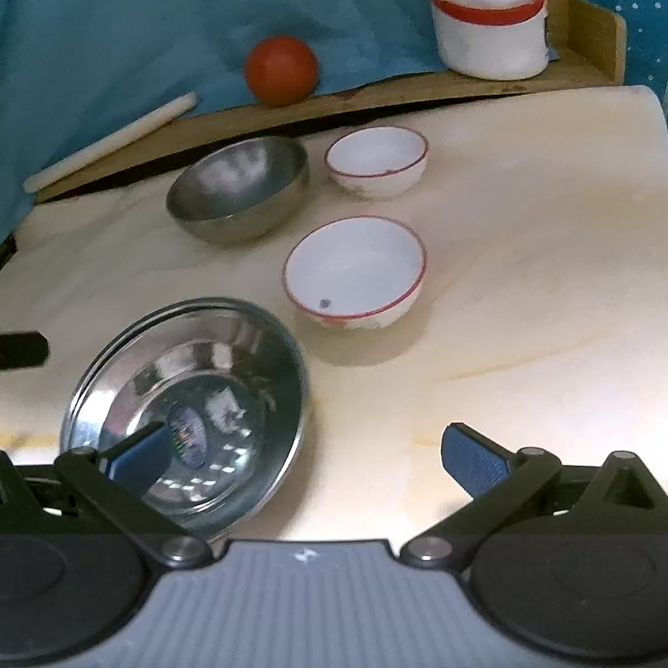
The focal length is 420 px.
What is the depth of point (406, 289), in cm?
23.5
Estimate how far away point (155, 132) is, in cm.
40.4
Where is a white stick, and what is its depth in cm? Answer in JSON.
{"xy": [180, 105], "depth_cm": 39.3}
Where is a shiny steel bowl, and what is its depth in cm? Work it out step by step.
Pixel: (246, 187)
Edge pixels: (180, 225), (306, 156)
Span in pixels = sqrt((306 - 180)^2 + (225 - 156)^2) = 144 px
True span ≈ 11.1 cm
Depth = focal length * true span / span in pixels = 420 * 11.1 / 144 = 32.4 cm
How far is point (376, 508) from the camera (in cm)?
15.3
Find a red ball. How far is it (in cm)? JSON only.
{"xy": [281, 67], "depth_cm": 32.9}
